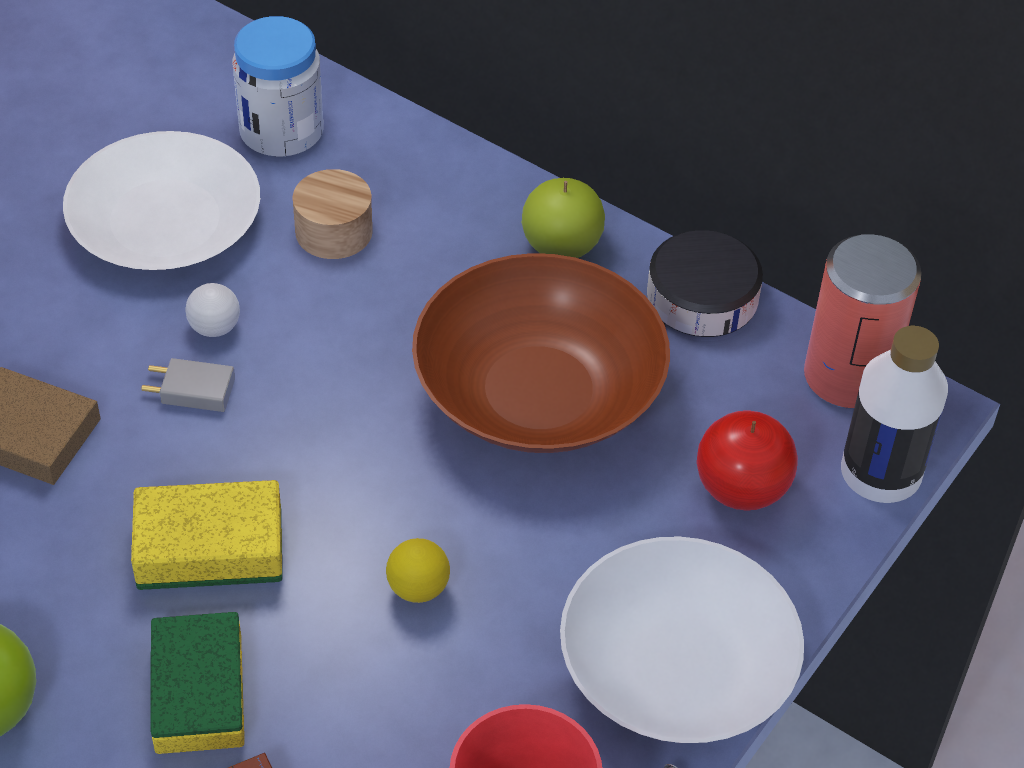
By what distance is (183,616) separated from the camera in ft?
4.378

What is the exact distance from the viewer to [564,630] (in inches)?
52.26

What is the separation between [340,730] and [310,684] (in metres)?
0.040

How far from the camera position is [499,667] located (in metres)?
1.347

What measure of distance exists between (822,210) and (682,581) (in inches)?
18.50

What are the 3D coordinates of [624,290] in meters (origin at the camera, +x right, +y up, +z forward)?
(0.083, 0.069, 1.507)

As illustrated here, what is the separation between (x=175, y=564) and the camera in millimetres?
1359

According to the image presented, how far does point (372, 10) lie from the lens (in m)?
1.920

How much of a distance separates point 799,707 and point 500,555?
927mm

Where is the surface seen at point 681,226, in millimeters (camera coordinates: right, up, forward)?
(153, 142, 1851)

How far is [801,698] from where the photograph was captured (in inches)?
87.85

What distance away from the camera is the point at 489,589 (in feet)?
4.550

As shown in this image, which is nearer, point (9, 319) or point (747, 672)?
point (747, 672)

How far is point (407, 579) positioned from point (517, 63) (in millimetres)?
651

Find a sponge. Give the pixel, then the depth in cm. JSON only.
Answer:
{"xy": [207, 535], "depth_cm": 136.9}

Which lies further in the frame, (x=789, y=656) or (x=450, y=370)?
(x=450, y=370)

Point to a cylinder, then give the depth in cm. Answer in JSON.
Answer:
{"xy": [332, 214], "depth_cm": 155.7}

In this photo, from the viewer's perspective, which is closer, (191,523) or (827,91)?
(191,523)

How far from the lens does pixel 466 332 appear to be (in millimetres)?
1511
